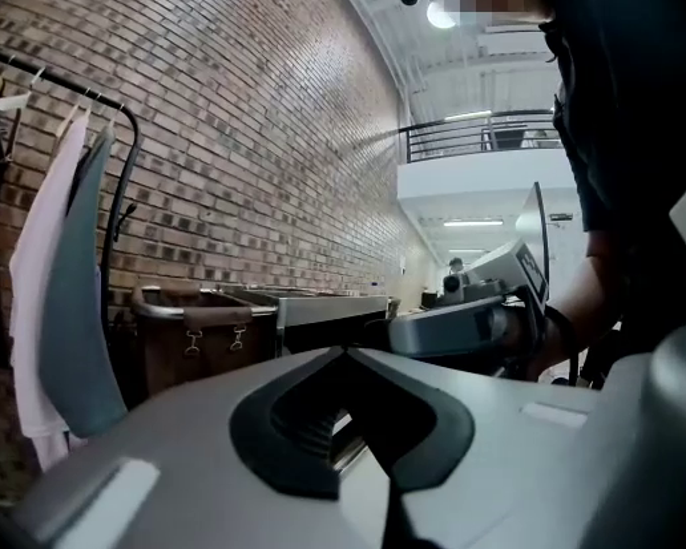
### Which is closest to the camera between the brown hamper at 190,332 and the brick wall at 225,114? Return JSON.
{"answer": "brown hamper"}

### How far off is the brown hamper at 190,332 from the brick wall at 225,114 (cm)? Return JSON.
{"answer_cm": 96.8}

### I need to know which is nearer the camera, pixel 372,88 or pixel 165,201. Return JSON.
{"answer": "pixel 165,201"}

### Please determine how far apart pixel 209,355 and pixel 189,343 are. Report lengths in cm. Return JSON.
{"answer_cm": 5.7}

